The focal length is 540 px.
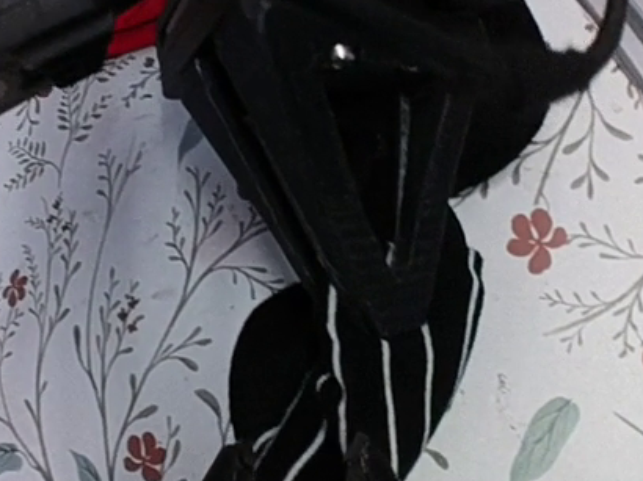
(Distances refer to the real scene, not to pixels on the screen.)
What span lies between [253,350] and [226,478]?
71 mm

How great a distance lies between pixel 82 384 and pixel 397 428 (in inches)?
4.11

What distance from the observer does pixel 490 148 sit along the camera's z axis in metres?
0.152

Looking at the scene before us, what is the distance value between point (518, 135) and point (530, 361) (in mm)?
66

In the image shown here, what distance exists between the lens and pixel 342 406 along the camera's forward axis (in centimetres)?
11.8

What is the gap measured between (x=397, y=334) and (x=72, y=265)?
123 millimetres

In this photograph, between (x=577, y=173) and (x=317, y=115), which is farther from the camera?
(x=577, y=173)

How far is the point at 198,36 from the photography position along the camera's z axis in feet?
0.385

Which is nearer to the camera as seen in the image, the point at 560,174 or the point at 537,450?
the point at 537,450

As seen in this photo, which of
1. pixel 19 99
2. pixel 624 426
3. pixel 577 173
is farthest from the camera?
pixel 577 173

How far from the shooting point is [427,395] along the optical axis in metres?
0.124

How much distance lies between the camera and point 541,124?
0.497 ft

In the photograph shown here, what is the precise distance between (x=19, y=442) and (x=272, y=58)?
154 mm

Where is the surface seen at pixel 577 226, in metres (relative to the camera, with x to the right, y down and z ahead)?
(0.075, -0.003, 0.144)

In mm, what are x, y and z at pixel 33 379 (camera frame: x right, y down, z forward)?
(-100, 51, 165)

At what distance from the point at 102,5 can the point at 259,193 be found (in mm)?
57

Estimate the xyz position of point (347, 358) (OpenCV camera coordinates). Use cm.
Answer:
(0.6, 2.7, 11.9)

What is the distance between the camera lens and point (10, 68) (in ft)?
0.268

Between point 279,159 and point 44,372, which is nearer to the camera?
point 279,159

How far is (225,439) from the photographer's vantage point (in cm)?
14.3

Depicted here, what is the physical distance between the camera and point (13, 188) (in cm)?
20.5

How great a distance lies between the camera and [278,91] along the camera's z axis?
0.329 feet

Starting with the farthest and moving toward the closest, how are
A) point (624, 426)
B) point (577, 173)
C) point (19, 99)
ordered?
1. point (577, 173)
2. point (624, 426)
3. point (19, 99)
